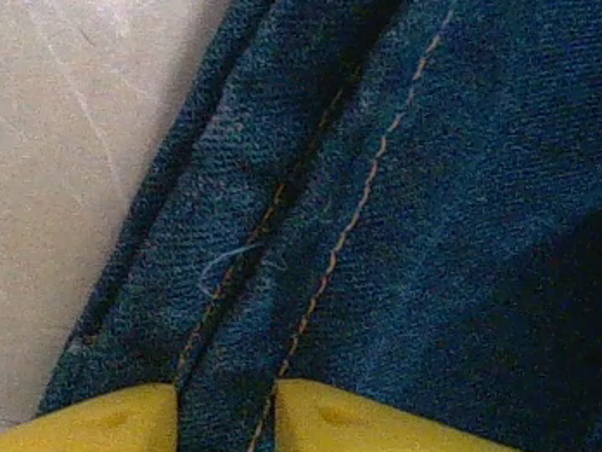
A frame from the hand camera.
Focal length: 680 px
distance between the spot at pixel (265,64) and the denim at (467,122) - 1 inch
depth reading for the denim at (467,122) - 4 inches
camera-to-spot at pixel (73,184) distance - 3 inches
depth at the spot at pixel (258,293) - 3 inches
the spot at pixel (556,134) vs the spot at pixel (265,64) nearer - The spot at pixel (265,64)
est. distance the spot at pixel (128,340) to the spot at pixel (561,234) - 3 inches
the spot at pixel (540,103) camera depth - 4 inches
